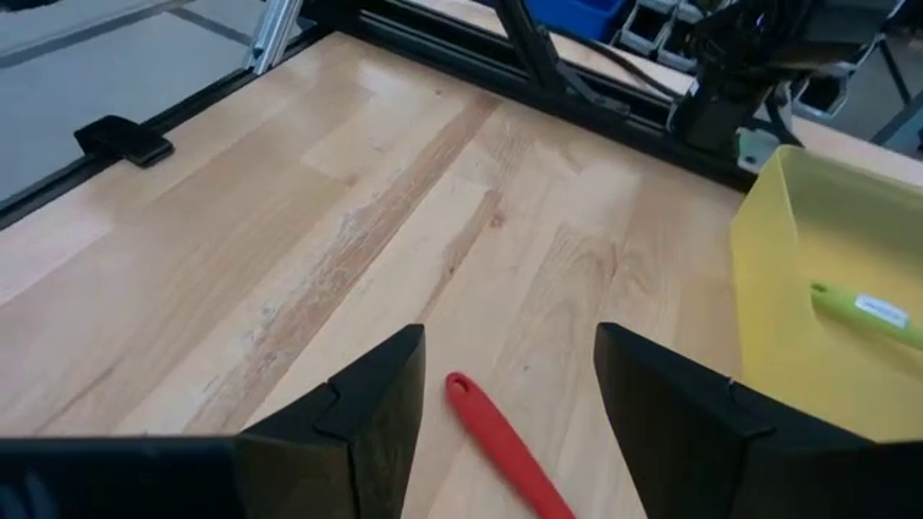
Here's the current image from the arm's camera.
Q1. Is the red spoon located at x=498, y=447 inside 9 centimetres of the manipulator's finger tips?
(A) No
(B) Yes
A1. A

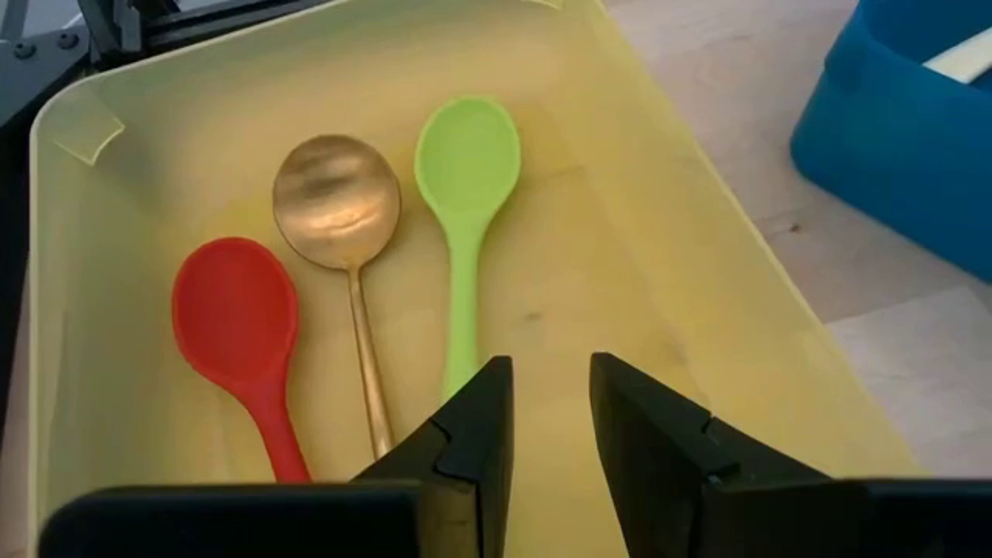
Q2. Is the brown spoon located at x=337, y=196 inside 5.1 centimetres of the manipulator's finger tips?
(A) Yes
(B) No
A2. B

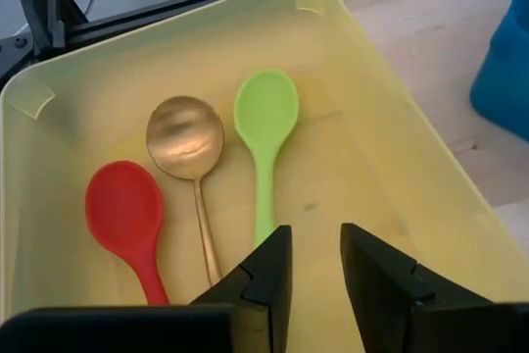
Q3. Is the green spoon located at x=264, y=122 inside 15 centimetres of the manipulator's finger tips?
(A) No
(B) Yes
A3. B

